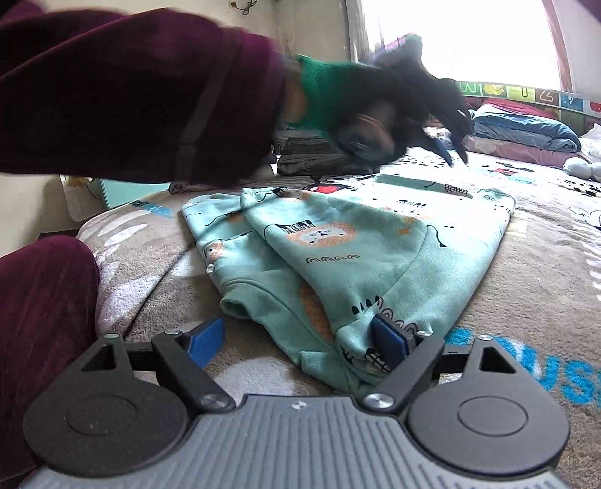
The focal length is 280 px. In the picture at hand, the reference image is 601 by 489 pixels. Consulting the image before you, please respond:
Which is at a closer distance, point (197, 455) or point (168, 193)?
point (197, 455)

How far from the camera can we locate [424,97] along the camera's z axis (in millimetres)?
222

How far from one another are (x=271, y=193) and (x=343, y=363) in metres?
0.275

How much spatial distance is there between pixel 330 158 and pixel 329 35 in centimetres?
176.3

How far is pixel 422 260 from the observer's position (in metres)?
0.180

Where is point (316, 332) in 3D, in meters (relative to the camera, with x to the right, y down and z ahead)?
(0.010, 0.045, 0.155)

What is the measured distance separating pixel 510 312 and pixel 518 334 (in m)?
0.022

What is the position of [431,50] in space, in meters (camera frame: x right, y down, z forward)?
(0.876, -1.333, 1.325)

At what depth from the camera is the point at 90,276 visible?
248 millimetres

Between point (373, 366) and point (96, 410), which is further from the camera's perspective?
point (373, 366)

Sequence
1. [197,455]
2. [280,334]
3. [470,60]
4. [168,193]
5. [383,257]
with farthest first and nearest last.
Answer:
[470,60], [168,193], [383,257], [280,334], [197,455]

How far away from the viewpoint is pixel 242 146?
193 millimetres

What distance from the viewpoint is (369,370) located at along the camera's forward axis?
4.54 inches

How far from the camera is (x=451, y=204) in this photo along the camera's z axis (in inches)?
13.02

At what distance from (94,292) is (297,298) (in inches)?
9.02

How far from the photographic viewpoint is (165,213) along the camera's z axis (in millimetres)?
471

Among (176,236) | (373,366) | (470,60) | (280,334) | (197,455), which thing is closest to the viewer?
(197,455)

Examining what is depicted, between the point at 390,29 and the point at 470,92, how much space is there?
76.2 cm

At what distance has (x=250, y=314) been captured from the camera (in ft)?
0.557

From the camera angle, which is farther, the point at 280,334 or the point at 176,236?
the point at 176,236

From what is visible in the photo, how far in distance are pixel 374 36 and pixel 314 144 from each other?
1552 millimetres

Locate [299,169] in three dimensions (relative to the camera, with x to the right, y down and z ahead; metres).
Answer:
(0.003, -0.200, 0.646)

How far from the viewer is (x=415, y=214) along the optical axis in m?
0.304
